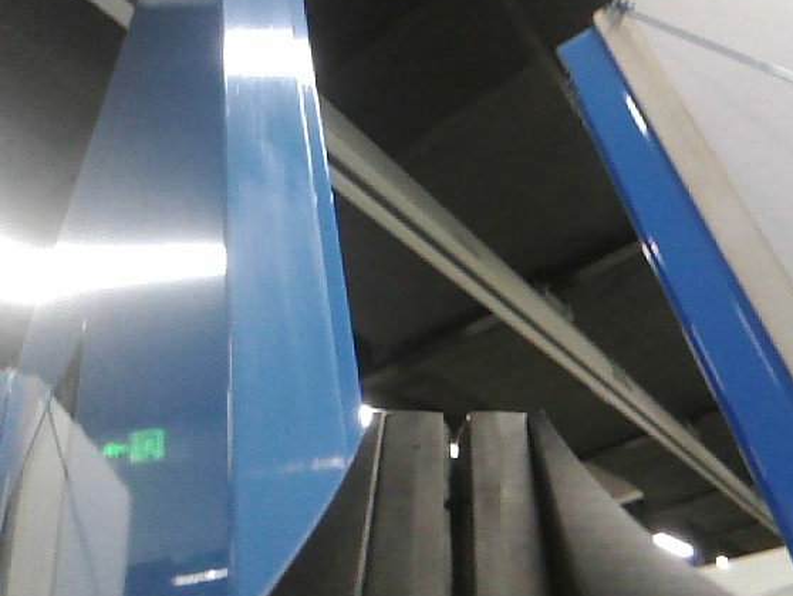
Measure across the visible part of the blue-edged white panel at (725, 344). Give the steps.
Actual size ≈ 5.9 cm
Edges: (696, 359), (763, 327)
Size in the image = √((763 - 696)² + (359 - 327)²) = 74 px
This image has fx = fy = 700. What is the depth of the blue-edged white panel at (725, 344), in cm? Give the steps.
Distance from the camera = focal length · actual size / size in the image = 700 · 5.9 / 74 = 55.8 cm
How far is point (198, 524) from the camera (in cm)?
23.3
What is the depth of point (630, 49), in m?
0.69
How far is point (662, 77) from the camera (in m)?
0.67
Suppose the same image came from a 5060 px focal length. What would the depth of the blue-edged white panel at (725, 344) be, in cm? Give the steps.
Distance from the camera = focal length · actual size / size in the image = 5060 · 5.9 / 74 = 403.4 cm
